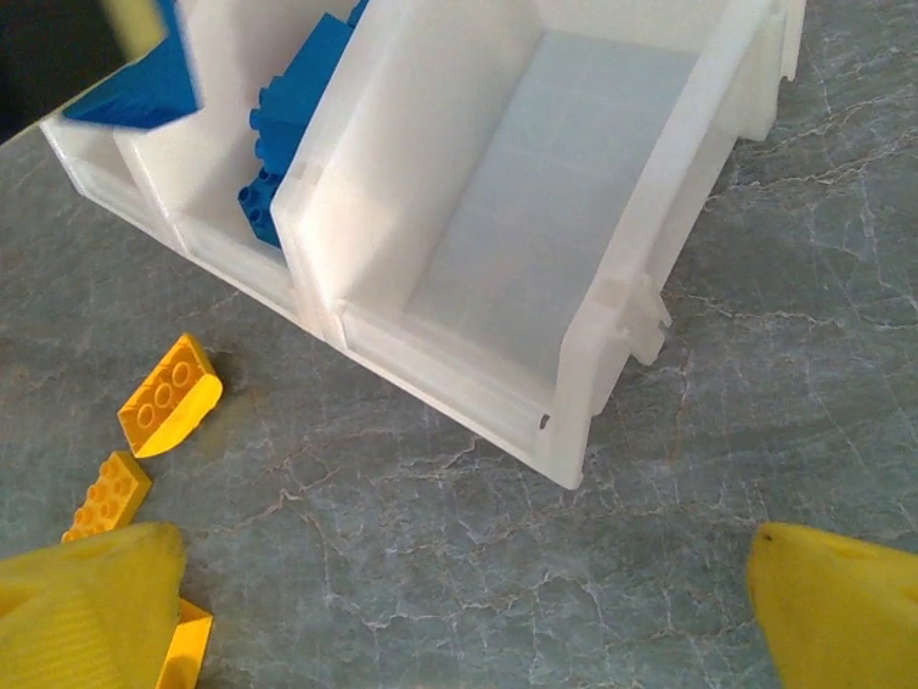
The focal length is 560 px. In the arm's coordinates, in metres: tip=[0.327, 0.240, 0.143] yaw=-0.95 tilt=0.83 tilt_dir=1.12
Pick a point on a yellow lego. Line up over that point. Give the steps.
Yellow lego: at (182, 388)
Where the gripper would land: (629, 515)
Offset right in the picture ≈ -0.217 m
Offset up in the picture ≈ 0.061 m
Picture right, in the arm's axes = (cos(yaw), sin(yaw)) = (cos(-0.95), sin(-0.95)) = (0.582, -0.813)
Picture up, in the arm's axes = (-sin(yaw), cos(yaw)) = (0.813, 0.582)
Move = offset right × picture right + offset up × picture up = -0.217 × (0.582, -0.813) + 0.061 × (0.813, 0.582) = (-0.077, 0.212) m
Target = tip + move = (0.327, 0.240) + (-0.077, 0.212) = (0.250, 0.452) m
Length of the move = √((-0.077)² + 0.212²) = 0.226 m
Lined up before moving (within 0.02 m)? 0.226 ≥ 0.02, so no
